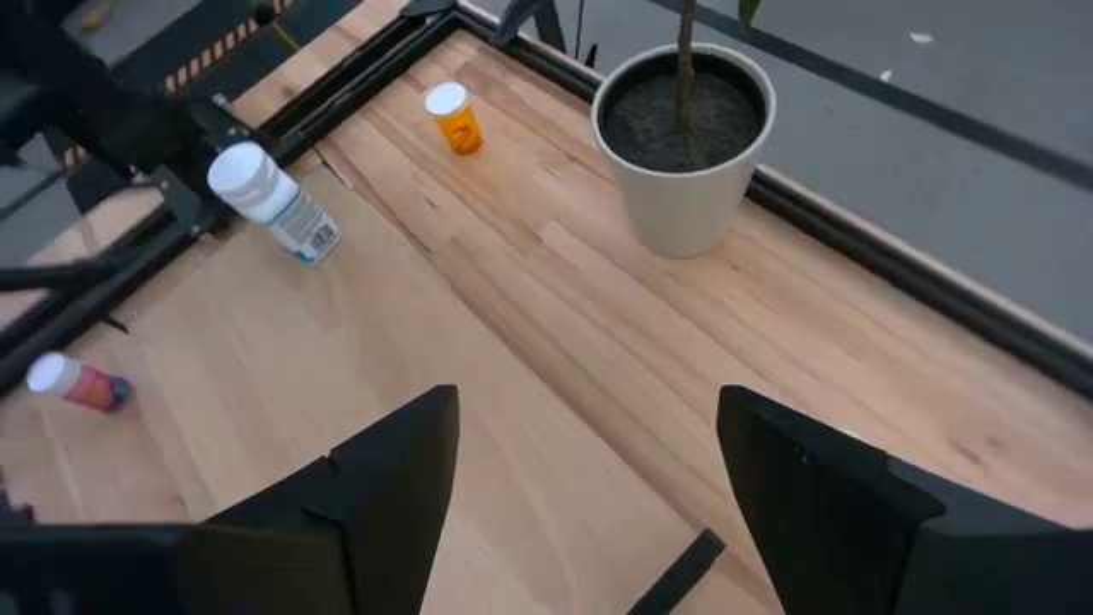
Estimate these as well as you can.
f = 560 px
Q1. Advising a photographer using on-camera flash on two matching objects: which risks being underexposed, the white bottle seen at (251, 185) or the orange bottle seen at (450, 110)?
A1. the orange bottle

Q2. From the camera's spot, on which side of the white bottle seen at (251, 185) should I tell someone to look for the orange bottle seen at (450, 110), left or right?
A2. right

Q3. To avoid crossing, the arm entering from the image's right edge should take which object, the white bottle seen at (251, 185) or the orange bottle seen at (450, 110)?
A3. the orange bottle

